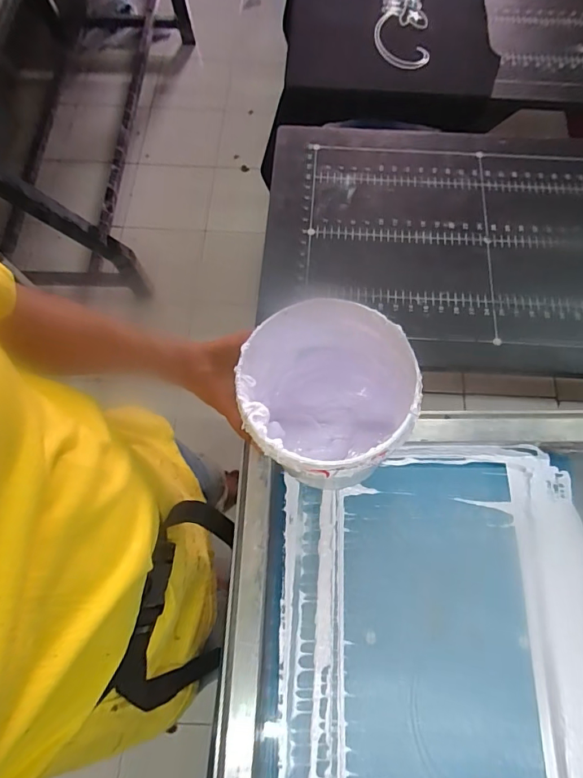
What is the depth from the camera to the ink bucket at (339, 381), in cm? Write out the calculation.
Edge pixels: (329, 297), (329, 489)
Real span parallel to the image plane ~ 15.4 cm
Span in the image = 489 - 297 = 192 px
Focal length ~ 450 px
Depth = focal length * real span / span in the image = 450 * 15.4 / 192 = 36.1 cm
